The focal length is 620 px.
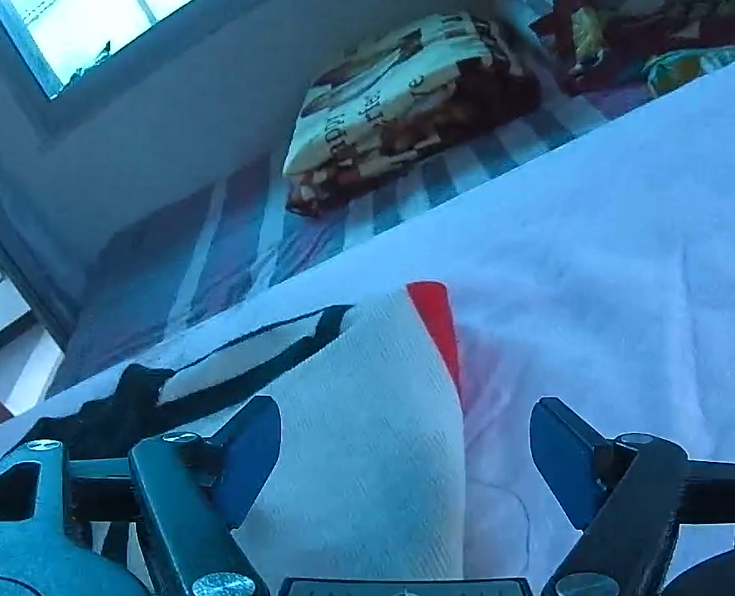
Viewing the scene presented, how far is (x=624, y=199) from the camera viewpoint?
279 mm

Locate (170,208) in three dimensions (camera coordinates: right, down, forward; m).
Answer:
(-0.597, -0.265, 1.789)

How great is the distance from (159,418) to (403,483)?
181mm

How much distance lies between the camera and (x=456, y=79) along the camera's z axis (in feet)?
3.39

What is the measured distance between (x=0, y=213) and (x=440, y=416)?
1857 mm

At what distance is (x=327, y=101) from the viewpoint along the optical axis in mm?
1329

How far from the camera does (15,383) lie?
2.86m

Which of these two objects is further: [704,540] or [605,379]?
[605,379]

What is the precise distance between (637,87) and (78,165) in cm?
157.5

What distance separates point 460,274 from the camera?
299 mm

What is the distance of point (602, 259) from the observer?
0.26m

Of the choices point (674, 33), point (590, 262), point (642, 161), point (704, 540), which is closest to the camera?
point (704, 540)

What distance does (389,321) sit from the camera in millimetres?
262

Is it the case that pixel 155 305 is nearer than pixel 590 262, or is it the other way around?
pixel 590 262

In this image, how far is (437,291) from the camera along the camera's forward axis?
269mm

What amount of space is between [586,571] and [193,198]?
1.80 m

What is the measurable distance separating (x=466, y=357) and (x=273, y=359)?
0.10m

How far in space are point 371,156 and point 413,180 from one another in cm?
9.8

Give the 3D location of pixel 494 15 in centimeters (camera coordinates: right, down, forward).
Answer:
(32.9, -74.5, 148.9)

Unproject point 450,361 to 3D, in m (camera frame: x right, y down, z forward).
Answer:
(0.032, 0.025, 0.237)

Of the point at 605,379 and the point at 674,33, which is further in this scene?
the point at 674,33

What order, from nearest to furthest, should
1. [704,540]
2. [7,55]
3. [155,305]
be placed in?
[704,540] → [155,305] → [7,55]

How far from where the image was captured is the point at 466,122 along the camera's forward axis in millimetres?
1070
